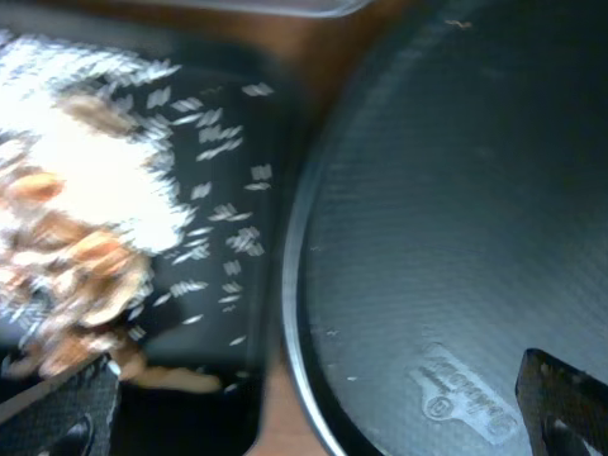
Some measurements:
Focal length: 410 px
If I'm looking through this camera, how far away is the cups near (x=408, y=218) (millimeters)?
This photo doesn't show any cups.
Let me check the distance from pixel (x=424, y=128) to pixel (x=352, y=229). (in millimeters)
Around 59 millimetres
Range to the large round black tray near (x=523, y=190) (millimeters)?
Around 202 millimetres
